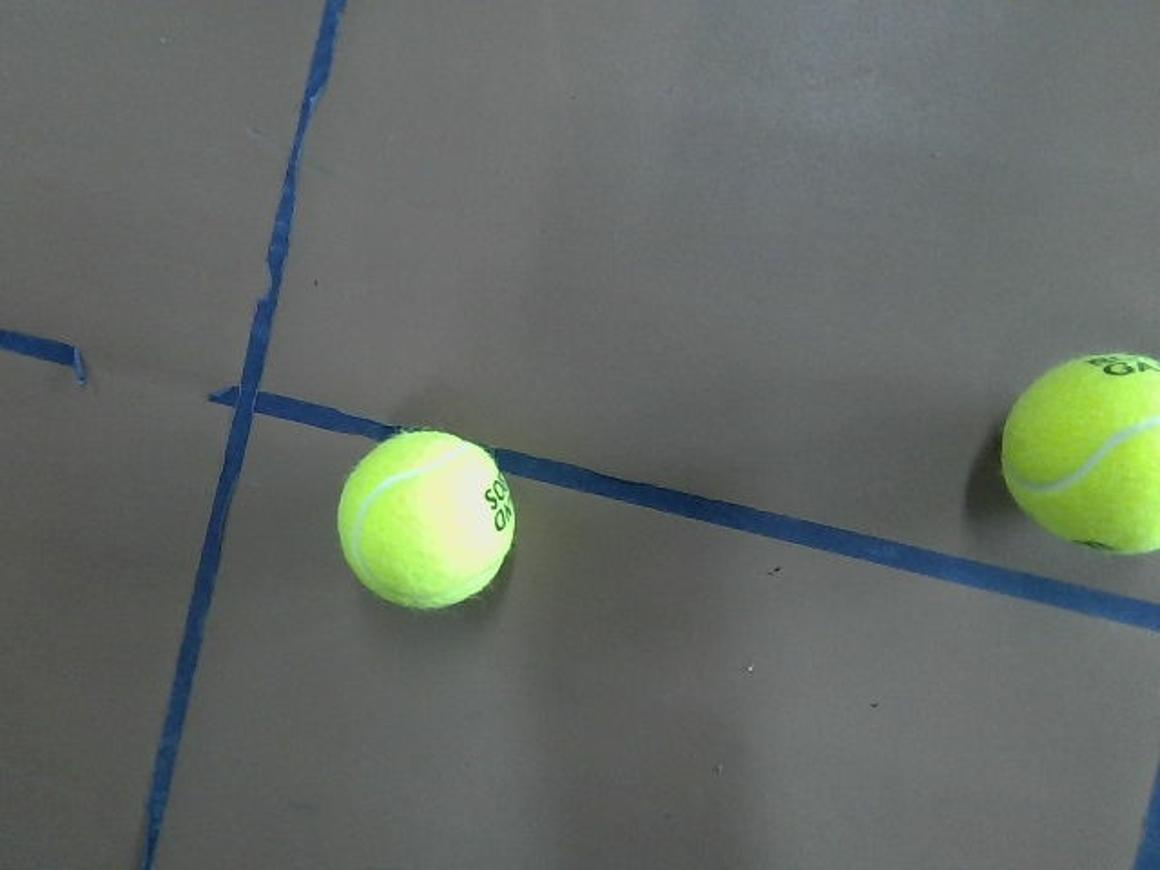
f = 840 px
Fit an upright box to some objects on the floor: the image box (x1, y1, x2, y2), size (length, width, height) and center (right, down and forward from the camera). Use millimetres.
1. yellow tennis ball: [337, 431, 515, 609]; [64, 59, 65]; [-54, 31, 331] mm

